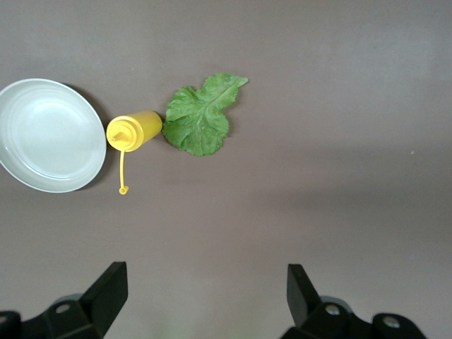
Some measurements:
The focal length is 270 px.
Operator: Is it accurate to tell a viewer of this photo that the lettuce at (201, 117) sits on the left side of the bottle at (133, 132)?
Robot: no
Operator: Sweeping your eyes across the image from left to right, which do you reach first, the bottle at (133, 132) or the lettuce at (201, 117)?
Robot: the bottle
